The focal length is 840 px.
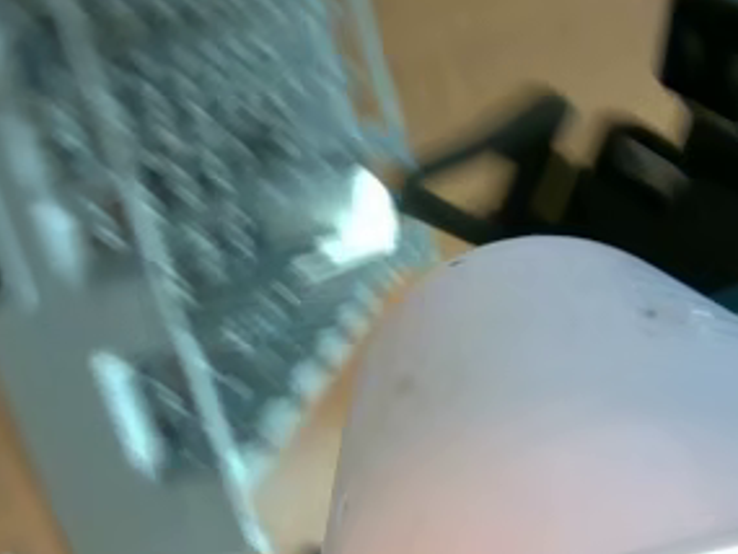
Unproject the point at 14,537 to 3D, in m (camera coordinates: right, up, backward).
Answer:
(-0.163, -0.119, -0.368)

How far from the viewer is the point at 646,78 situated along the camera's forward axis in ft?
2.766

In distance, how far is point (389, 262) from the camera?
2.340ft

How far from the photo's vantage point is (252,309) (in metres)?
0.577

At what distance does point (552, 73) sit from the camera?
85.3 centimetres

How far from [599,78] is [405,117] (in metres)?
0.194

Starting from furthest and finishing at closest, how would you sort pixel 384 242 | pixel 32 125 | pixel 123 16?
pixel 384 242, pixel 123 16, pixel 32 125

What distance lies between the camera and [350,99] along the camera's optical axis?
0.814 meters

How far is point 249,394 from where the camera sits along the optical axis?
49.6 cm

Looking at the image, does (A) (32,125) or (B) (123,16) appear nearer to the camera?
(A) (32,125)

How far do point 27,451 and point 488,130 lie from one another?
0.255m

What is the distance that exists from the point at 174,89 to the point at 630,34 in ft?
1.547

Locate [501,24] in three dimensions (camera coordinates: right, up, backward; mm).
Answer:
(127, 247, -847)

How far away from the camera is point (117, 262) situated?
1.157ft

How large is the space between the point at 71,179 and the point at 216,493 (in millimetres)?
152

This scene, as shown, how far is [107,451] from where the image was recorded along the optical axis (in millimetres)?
377

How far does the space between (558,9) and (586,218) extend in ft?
1.892

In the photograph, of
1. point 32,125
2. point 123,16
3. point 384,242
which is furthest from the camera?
point 384,242

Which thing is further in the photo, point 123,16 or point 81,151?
point 123,16

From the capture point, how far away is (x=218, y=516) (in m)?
0.377

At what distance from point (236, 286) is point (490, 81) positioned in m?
0.412

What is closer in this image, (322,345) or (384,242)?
(322,345)

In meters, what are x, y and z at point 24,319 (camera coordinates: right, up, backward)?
(-0.154, -0.019, -0.364)
